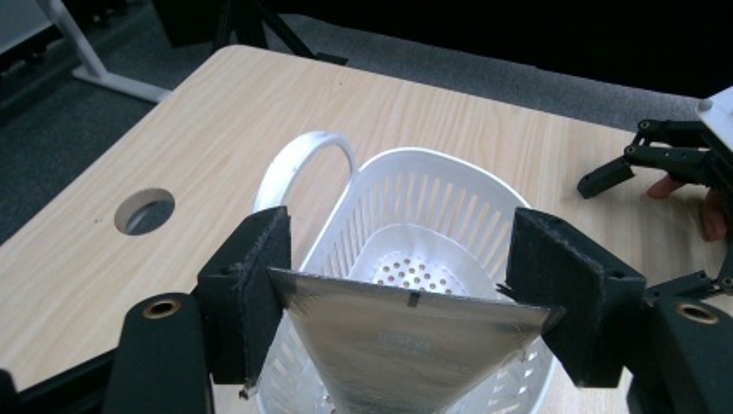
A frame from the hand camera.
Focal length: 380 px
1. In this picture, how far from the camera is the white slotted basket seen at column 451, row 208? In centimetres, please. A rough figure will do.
24 cm
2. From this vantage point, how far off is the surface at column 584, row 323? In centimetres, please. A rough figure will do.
7 cm
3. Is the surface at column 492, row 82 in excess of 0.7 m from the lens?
Yes
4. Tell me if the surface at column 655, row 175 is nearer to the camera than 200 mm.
No
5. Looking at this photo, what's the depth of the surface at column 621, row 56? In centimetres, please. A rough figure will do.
110 cm
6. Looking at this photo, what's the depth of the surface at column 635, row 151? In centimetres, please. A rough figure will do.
29 cm
